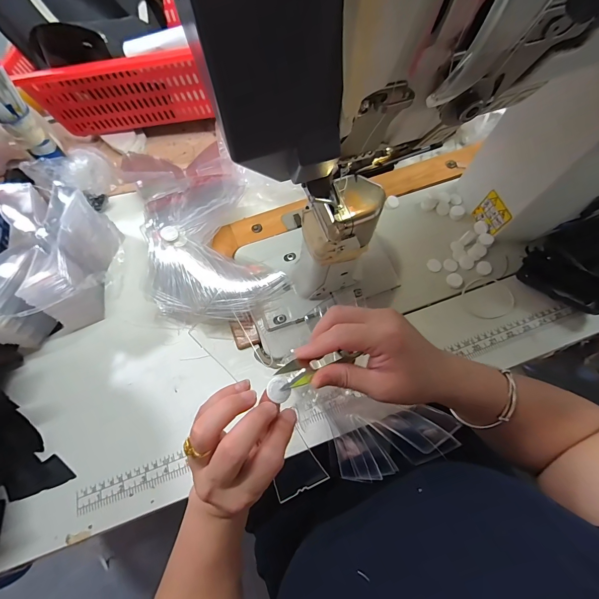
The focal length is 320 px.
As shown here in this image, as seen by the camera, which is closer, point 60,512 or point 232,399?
point 232,399

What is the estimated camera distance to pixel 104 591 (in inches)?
36.50

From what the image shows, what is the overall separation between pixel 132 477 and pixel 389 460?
0.978 feet

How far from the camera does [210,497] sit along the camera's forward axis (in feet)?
0.725

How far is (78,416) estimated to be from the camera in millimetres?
409

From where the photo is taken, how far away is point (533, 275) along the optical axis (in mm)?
458

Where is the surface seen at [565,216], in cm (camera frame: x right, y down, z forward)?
(35.8, -11.2, 43.6)

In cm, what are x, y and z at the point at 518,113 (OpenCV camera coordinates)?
(26.5, -22.5, 39.2)

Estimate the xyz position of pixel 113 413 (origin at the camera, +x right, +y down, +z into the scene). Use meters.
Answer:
(-0.237, 0.145, 0.411)

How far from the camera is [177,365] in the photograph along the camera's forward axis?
0.436 meters

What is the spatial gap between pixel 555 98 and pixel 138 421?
1.991 feet

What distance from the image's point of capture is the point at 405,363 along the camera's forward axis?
24.9 cm

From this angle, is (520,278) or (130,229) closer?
(520,278)

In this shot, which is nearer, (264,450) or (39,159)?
(264,450)

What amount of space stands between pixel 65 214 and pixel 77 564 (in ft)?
3.337

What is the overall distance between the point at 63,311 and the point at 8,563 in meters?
0.277

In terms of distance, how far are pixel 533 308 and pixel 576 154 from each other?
19.3 centimetres

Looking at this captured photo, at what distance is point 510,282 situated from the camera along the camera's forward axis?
46.1 centimetres

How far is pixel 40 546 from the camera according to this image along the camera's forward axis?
13.75 inches

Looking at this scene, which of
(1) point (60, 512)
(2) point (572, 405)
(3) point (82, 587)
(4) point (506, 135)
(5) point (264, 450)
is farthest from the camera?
(3) point (82, 587)

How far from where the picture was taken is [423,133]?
21.9cm

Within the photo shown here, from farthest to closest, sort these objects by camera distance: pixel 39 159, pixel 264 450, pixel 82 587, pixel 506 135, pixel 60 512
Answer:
pixel 82 587 → pixel 39 159 → pixel 506 135 → pixel 60 512 → pixel 264 450

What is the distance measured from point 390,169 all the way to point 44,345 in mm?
595
